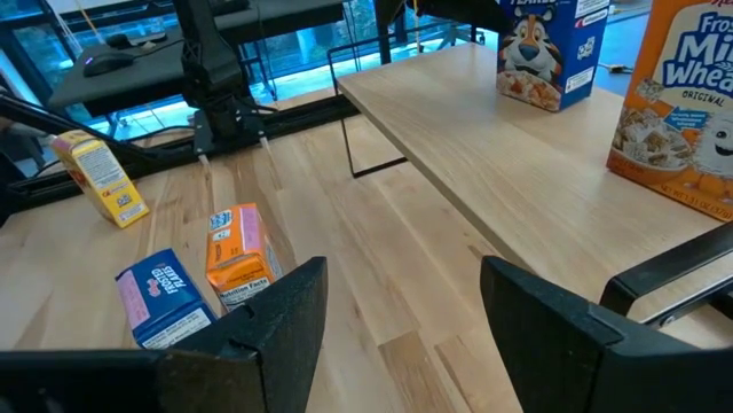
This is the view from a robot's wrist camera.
- jaw tips to the orange box at pixel (243,265) forward along the gripper's pointing direction: 132 mm
- the orange box at pixel (243,265) left or right of hand: left
